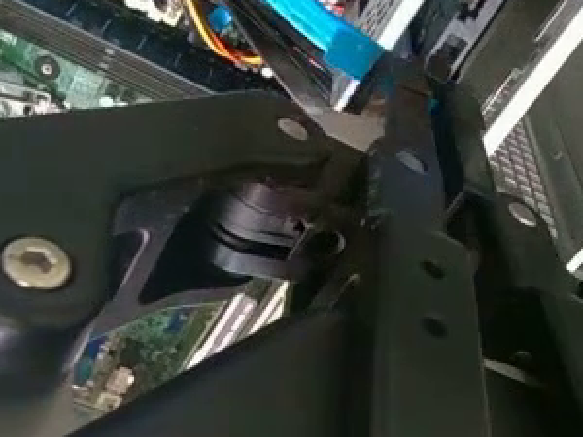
- how far away is the point at (302,272) from the camera in this shot
Answer in centimeters.
= 11.2
- What's the depth of the point at (473,173) in this frame, in centimeters?
= 12.9
- What's the camera's distance to the point at (30,131), in centimeters?
= 8.7
- Let me know the depth of the point at (335,418). Answer in centimeters.
= 7.6
